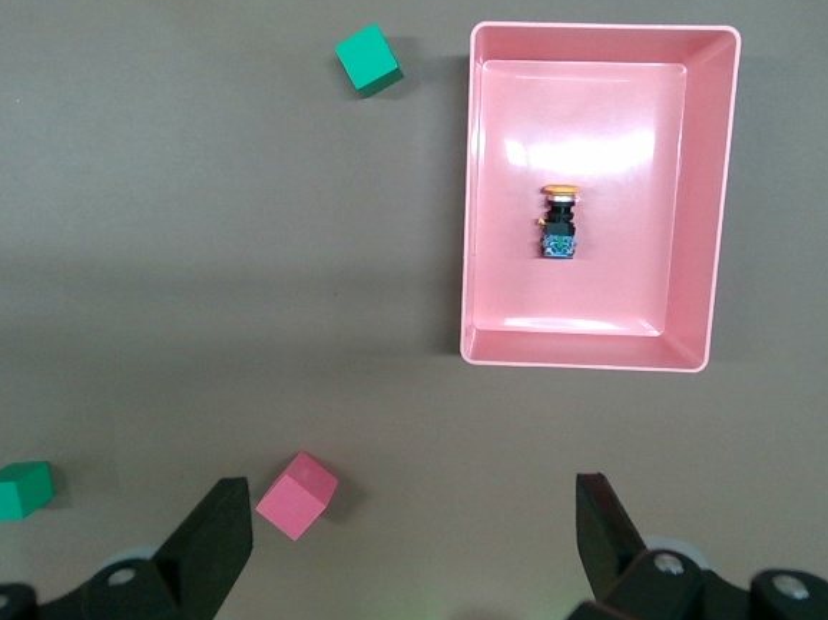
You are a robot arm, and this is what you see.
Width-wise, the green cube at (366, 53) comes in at five centimetres.
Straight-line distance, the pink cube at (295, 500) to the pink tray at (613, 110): fifty-five centimetres.
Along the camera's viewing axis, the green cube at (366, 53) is fifty-five centimetres out.
